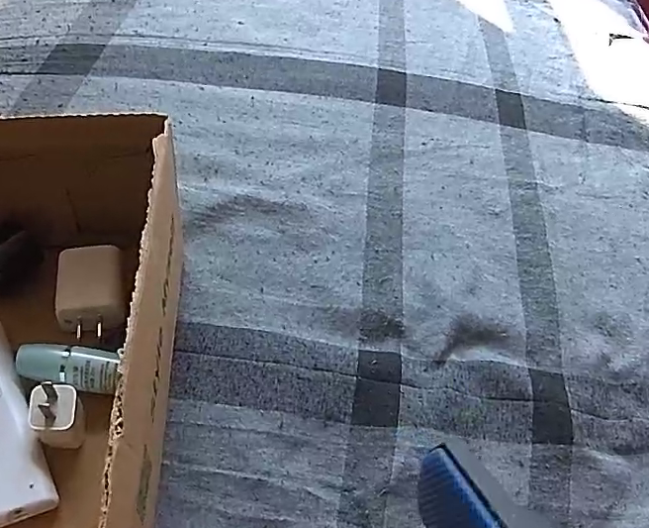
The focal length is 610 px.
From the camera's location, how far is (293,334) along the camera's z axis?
1.243 feet

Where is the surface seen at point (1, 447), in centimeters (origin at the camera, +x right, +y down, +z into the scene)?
(-17.3, 10.2, 28.9)

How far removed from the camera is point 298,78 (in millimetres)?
536

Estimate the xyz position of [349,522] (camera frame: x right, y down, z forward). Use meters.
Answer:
(0.019, 0.137, 0.309)

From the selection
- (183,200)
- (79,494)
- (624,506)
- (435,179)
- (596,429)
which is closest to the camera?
(79,494)

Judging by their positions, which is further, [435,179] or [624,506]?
[435,179]

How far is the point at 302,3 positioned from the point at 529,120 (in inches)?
10.68

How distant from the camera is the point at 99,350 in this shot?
333mm

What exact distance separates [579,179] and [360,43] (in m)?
0.249

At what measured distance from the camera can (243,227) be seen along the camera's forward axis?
0.427m

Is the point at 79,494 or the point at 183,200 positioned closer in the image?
the point at 79,494

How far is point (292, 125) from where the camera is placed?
0.498m

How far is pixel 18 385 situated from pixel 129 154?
15.4 cm

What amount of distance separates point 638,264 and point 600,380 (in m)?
0.118

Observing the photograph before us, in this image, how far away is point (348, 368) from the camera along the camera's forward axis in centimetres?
36.5

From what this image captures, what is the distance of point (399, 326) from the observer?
389mm

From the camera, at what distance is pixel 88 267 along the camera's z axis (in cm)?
36.2

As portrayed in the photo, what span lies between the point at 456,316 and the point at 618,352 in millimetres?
125

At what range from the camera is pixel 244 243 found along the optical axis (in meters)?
0.417

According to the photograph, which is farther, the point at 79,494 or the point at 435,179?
the point at 435,179

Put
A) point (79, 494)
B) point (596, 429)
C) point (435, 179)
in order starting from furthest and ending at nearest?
1. point (435, 179)
2. point (596, 429)
3. point (79, 494)

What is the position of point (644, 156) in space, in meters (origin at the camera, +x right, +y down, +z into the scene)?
(0.313, -0.100, 0.522)

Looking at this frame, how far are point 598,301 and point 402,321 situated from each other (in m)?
0.156
